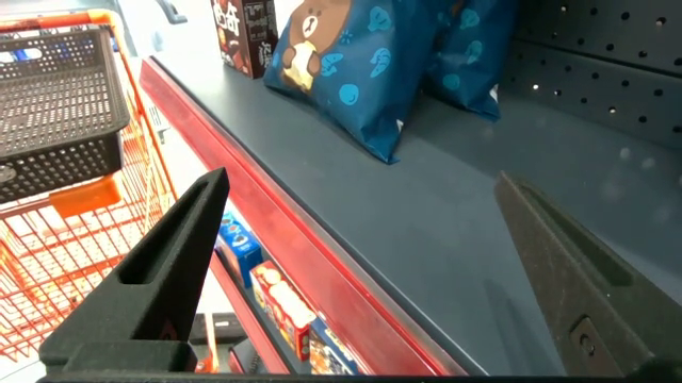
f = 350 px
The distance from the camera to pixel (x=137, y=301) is 2.7 inches.
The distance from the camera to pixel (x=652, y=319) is 2.7 inches.
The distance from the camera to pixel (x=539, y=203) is 4.0 inches.
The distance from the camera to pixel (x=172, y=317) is 3.1 inches.
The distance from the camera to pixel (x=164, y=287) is 2.9 inches.
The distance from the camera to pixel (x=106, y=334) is 2.5 inches.
